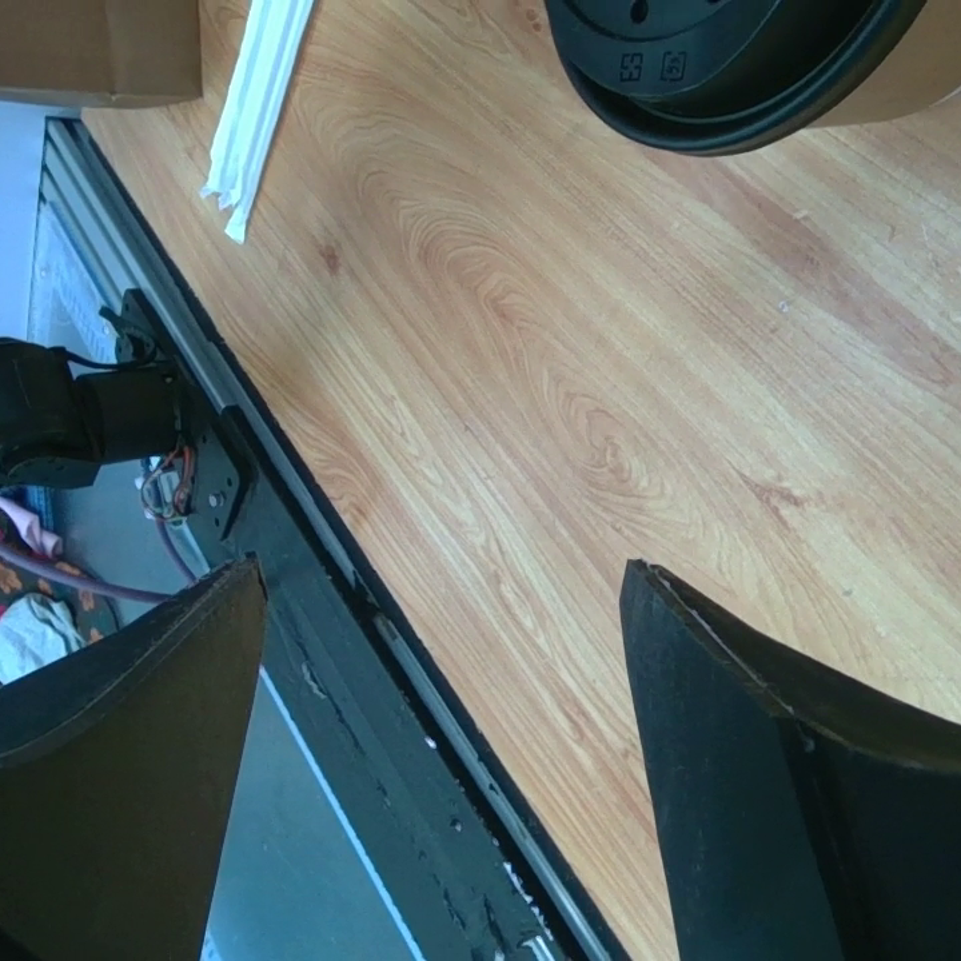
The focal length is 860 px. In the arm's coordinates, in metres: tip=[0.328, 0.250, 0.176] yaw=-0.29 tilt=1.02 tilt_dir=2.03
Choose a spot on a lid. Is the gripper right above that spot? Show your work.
Lid: at (705, 75)
Going straight down, the gripper lands at: (854, 453)
Gap right in the picture: about 0.013 m (measured parallel to the ground, though from here the point appears left of the landing spot)
Gap up in the picture: about 0.087 m
Picture right, in the arm's axes = (cos(yaw), sin(yaw)) = (cos(-0.29), sin(-0.29)) = (0.958, -0.286)
Picture up, in the arm's axes = (-sin(yaw), cos(yaw)) = (0.286, 0.958)
Move = gap right * picture right + gap up * picture up = 0.013 * (0.958, -0.286) + 0.087 * (0.286, 0.958) = (0.037, 0.080) m
New position = tip + move = (0.328, 0.250) + (0.037, 0.080) = (0.365, 0.330) m
Length of the move = sqrt(0.037^2 + 0.080^2) = 0.088 m
Lined up (within 0.02 m)? 0.088 >= 0.02, so no
